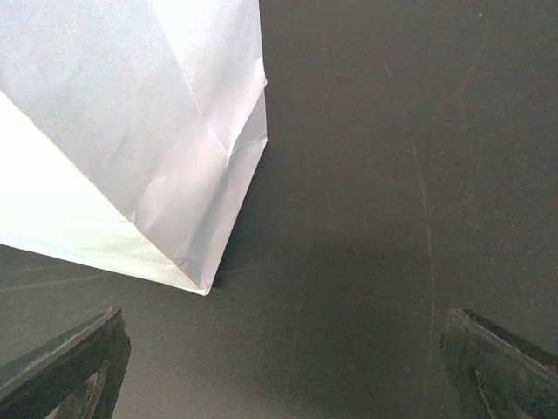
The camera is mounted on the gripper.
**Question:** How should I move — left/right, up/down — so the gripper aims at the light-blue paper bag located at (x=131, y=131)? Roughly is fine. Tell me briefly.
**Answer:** I'd say 45 mm to the left and 49 mm up.

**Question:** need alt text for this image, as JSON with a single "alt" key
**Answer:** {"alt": "Pale, creased paper item on a dark, scratched surface, with gripper fingertips at the lower corners"}

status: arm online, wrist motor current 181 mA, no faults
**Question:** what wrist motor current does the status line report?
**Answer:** The wrist motor current is reported as 181 mA.

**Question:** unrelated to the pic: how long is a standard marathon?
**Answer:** A standard marathon is 42.195 km long, about 26.2 miles.

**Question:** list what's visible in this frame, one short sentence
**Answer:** A pale folded paper item on a dark scuffed surface, with two dark gripper fingertips at the bottom corners.

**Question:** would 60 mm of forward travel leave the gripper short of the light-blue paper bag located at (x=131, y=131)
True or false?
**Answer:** false

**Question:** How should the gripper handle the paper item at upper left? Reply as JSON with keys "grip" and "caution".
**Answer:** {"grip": "light pinch on a folded edge", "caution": "thin paper, can crease or tear if squeezed hard"}

